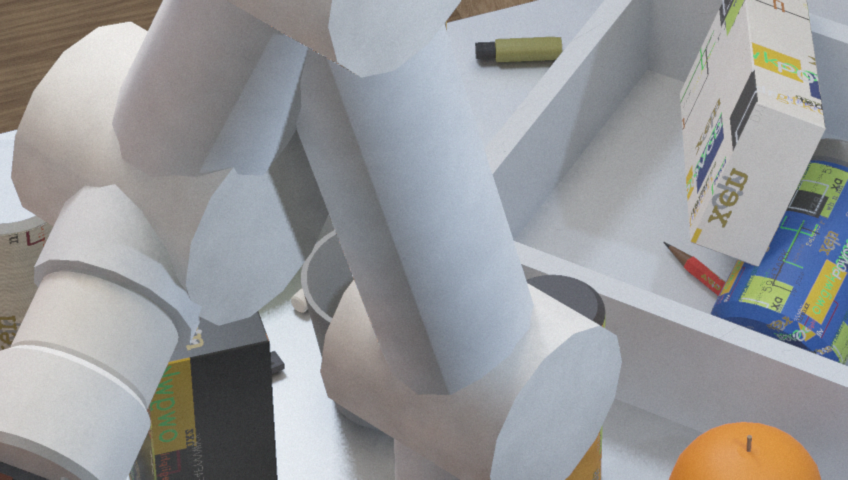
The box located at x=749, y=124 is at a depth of 2.1 m.
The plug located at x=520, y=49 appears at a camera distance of 2.3 m.
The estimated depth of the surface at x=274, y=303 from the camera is 2.2 m.
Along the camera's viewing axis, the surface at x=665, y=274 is 2.2 m out.
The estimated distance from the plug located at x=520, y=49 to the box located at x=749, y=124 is 0.3 m.
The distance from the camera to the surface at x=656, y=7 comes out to 2.3 m.
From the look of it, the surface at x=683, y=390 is 2.1 m from the camera.
